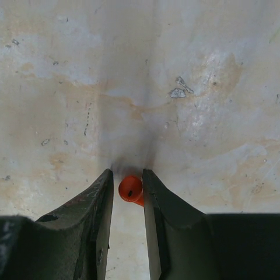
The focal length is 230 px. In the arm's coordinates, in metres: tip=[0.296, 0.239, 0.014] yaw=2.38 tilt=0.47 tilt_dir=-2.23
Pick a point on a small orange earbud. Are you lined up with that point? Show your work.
Small orange earbud: at (130, 188)
Where the gripper would land: (128, 172)
Gap right in the image ≈ 0.002 m
Gap up in the image ≈ -0.008 m
Image right, in the arm's axes = (cos(yaw), sin(yaw)) = (cos(2.38), sin(2.38)) = (-0.724, 0.690)
Image up, in the arm's axes = (-sin(yaw), cos(yaw)) = (-0.690, -0.724)
Move = gap right × image right + gap up × image up = 0.002 × (-0.724, 0.690) + (-0.008) × (-0.690, -0.724) = (0.004, 0.007) m
Target = tip + move = (0.296, 0.239) + (0.004, 0.007) = (0.300, 0.246) m
Length of the move = √(0.004² + 0.007²) = 0.008 m
Lined up (within 0.02 m)? 0.008 < 0.02, so yes
